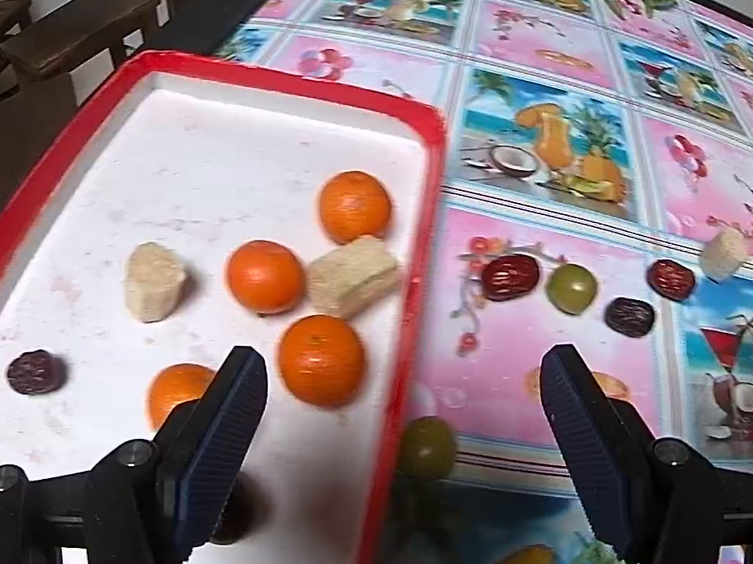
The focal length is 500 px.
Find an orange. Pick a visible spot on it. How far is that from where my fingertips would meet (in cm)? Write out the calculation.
Where the fingertips would meet: pixel (401, 353), depth ~ 13.1 cm
Orange: pixel (322, 351), depth ~ 17.7 cm
Forward = object depth - fingertip depth = 17.7 - 13.1 = 4.6 cm
Right of the fingertips ~ -2.9 cm
Down from the fingertips ~ 1.2 cm
Total distance = sqrt(forward**2 + right**2 + down**2) = sqrt(4.6**2 + (-2.9)**2 + 1.2**2) = 5.6 cm
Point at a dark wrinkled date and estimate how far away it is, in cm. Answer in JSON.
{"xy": [509, 275], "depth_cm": 23.4}
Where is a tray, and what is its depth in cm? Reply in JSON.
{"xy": [197, 156], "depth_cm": 26.9}
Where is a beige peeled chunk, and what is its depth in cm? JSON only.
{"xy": [152, 279], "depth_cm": 18.9}
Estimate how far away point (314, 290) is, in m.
0.208
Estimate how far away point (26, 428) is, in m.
0.155
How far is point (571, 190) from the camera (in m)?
0.303
